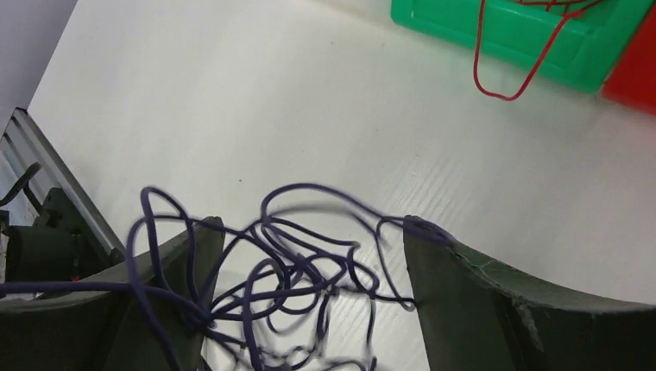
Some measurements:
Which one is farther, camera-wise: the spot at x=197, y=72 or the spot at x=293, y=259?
The spot at x=197, y=72 is the farther one.
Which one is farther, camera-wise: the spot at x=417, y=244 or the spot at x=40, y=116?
The spot at x=40, y=116 is the farther one.
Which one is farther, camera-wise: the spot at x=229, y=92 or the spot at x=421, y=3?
The spot at x=229, y=92 is the farther one.
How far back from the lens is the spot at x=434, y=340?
Somewhere near 4.4 inches.
